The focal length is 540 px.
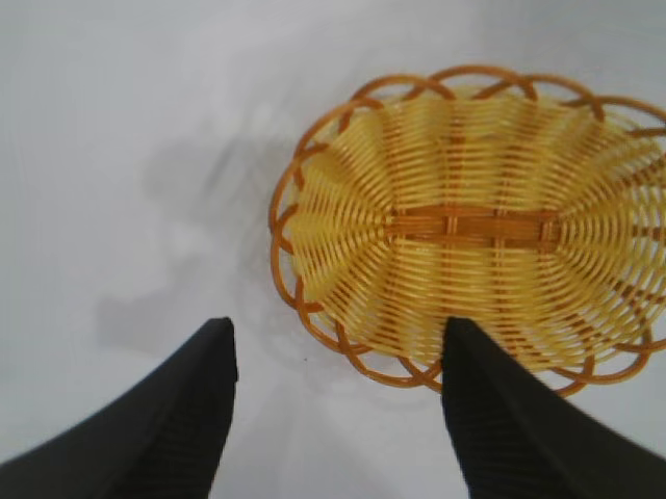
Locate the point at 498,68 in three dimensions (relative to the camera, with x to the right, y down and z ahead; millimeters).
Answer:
(69, -73, 236)

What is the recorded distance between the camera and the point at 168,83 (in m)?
0.258

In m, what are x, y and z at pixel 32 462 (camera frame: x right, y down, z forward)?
(-0.037, 0.027, 0.065)

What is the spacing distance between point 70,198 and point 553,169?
0.226 metres

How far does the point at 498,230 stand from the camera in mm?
238

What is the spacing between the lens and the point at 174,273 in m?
0.268

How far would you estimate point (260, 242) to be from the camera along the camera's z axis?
266 millimetres

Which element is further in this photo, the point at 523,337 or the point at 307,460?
the point at 307,460

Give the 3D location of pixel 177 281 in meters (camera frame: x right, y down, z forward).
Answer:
(-0.081, 0.023, 0.268)

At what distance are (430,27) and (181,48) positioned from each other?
11.7 cm

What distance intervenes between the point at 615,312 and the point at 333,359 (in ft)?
0.430

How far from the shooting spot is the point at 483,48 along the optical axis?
0.247 metres

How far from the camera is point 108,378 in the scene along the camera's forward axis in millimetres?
274

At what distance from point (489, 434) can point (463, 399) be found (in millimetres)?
14

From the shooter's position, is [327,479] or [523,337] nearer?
[523,337]

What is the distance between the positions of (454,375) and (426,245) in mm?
127

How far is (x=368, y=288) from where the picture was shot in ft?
0.777

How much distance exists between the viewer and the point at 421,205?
237 millimetres

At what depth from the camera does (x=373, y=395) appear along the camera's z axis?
0.275m

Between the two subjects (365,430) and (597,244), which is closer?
(597,244)

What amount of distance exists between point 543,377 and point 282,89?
0.193 meters
